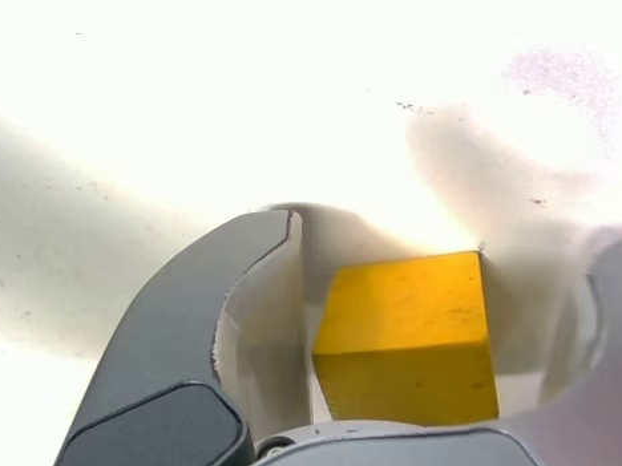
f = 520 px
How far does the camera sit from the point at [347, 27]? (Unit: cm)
12 cm.

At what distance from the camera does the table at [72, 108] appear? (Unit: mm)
148 mm.

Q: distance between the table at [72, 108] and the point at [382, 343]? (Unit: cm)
11 cm.

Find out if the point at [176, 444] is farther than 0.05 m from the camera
Yes.

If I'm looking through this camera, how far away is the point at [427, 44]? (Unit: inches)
5 in.

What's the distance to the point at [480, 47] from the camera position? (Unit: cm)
12 cm.

